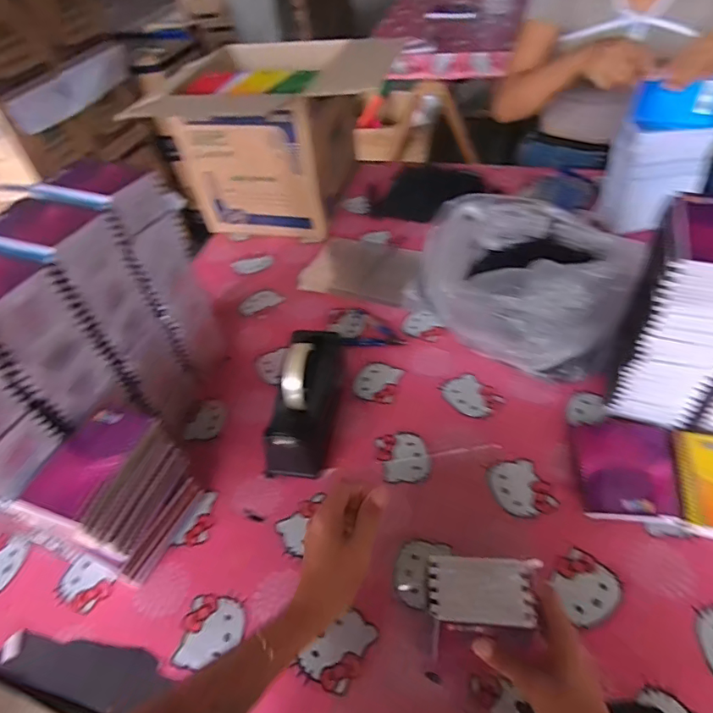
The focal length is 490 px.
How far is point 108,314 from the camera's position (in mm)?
603

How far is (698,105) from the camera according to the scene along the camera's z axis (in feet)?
2.816

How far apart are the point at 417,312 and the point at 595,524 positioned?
44.6 centimetres

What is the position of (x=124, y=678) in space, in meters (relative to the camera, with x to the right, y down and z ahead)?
(-0.309, 0.428, 0.644)

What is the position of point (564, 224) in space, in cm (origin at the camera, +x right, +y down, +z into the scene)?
(36.4, -23.1, 84.9)

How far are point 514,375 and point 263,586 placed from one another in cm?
47.5

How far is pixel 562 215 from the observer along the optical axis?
34.25 inches

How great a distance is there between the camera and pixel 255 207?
1116mm

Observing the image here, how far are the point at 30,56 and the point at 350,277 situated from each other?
1.557 m

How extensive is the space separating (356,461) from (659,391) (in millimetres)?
414

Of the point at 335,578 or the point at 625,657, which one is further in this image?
the point at 625,657

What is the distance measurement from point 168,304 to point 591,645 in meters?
0.674

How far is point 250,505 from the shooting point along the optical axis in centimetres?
66.5

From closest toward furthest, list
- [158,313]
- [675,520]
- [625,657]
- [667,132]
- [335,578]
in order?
[335,578] → [625,657] → [675,520] → [158,313] → [667,132]

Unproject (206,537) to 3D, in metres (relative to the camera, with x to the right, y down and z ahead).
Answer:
(-0.199, 0.239, 0.641)

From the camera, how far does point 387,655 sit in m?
0.526

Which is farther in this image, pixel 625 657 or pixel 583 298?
pixel 583 298

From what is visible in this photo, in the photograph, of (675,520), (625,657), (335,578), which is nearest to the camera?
(335,578)

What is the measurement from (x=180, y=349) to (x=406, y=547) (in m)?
0.442

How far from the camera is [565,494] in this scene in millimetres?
622

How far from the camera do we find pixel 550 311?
665mm

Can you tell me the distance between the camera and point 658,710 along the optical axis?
47.5 cm

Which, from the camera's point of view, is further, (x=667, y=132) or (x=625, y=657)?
(x=667, y=132)
